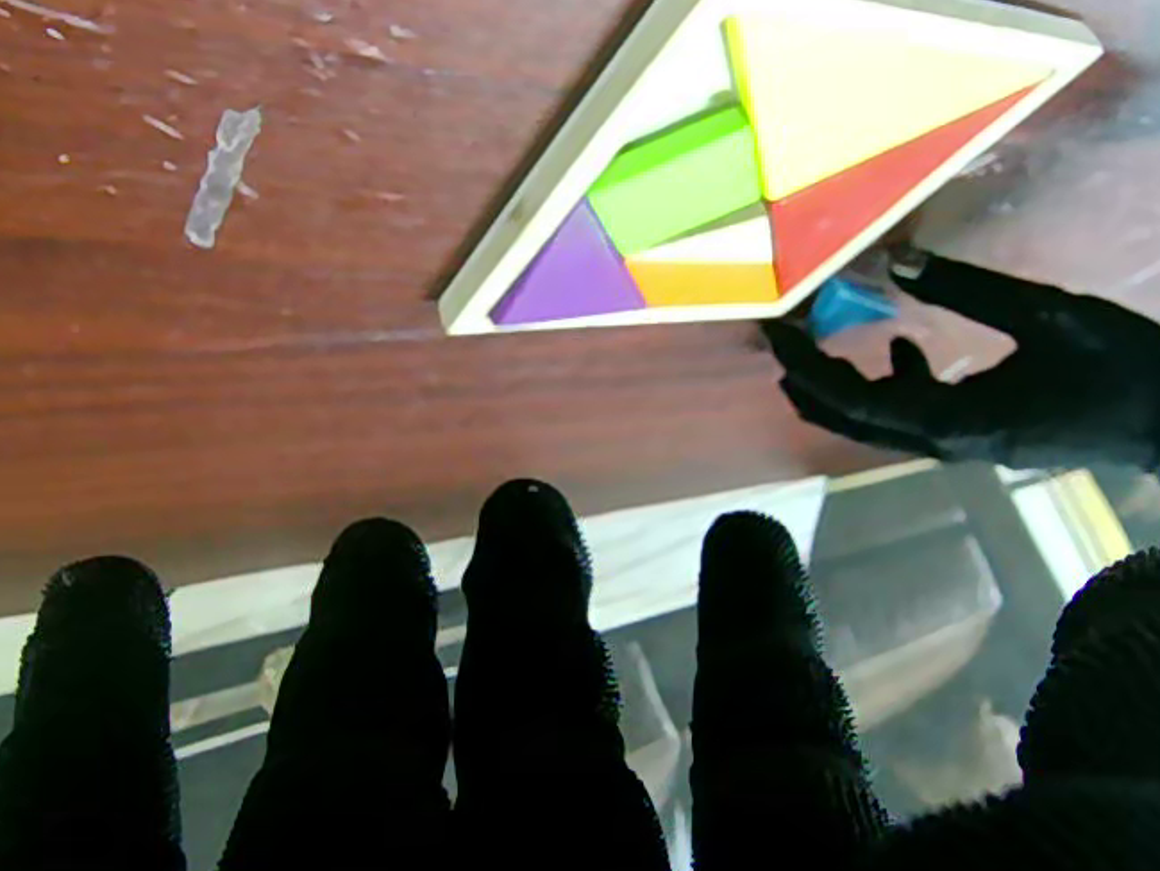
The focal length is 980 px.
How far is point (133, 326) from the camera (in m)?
0.292
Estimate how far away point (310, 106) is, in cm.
22.9
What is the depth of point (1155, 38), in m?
0.327
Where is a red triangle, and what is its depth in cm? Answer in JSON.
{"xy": [823, 215], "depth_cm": 35.6}
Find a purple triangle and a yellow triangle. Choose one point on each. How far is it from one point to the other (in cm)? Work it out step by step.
Purple triangle: pixel (578, 281), depth ≈ 34.0 cm
Yellow triangle: pixel (848, 90), depth ≈ 28.4 cm
Gap in the image plane ≈ 9.3 cm
Depth gap = 34.0 - 28.4 = 5.6 cm
Total distance = √(gap in the image plane² + depth gap²) = √(9.3² + 5.6²) = 10.9 cm
